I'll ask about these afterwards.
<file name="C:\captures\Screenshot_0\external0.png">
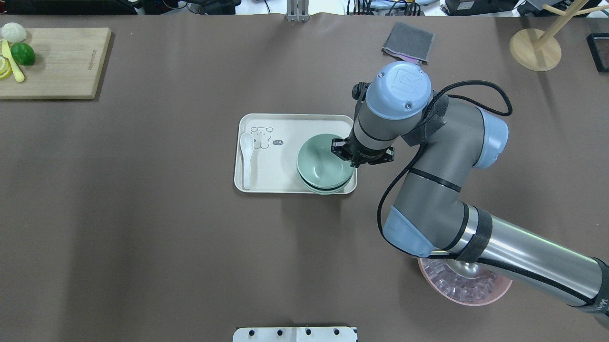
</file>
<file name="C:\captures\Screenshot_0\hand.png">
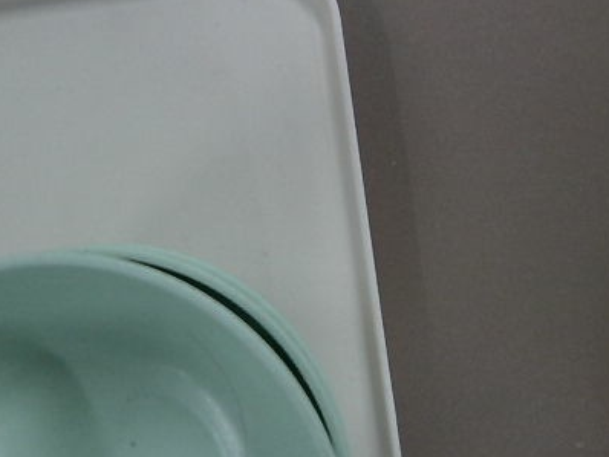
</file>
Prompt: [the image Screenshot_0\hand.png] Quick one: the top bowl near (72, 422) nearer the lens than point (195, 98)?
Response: Yes

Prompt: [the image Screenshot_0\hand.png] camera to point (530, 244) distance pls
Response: ~10.0 inches

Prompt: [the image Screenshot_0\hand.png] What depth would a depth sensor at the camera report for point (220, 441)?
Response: ~8.6 inches

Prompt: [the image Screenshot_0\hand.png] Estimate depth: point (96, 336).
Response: ~8.3 inches

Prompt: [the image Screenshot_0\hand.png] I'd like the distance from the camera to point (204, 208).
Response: ~10.1 inches

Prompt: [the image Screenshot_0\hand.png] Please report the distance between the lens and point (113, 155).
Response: ~10.1 inches

